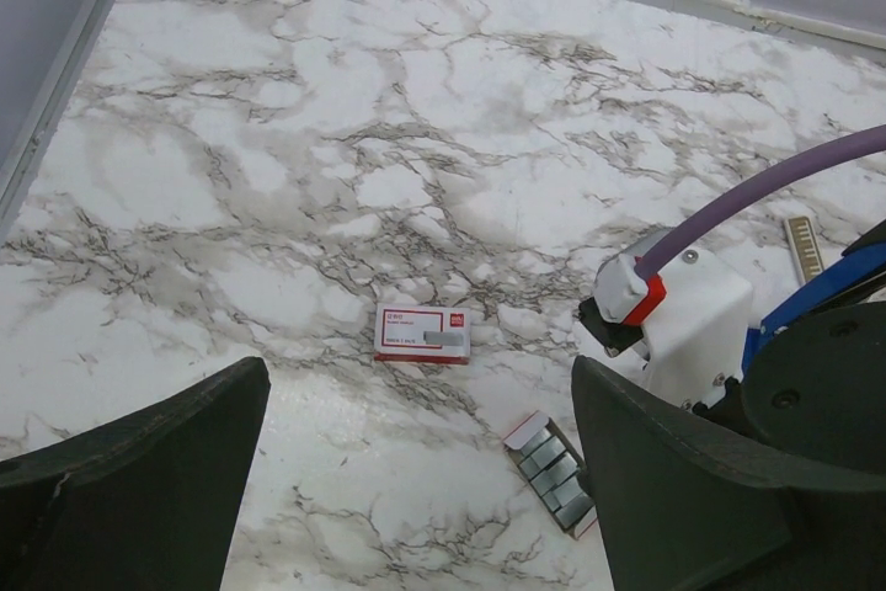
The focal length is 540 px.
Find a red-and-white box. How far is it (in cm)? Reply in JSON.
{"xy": [422, 333], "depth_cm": 37.8}
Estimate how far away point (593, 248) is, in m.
0.429
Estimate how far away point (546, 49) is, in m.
0.479
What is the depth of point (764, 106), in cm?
48.8
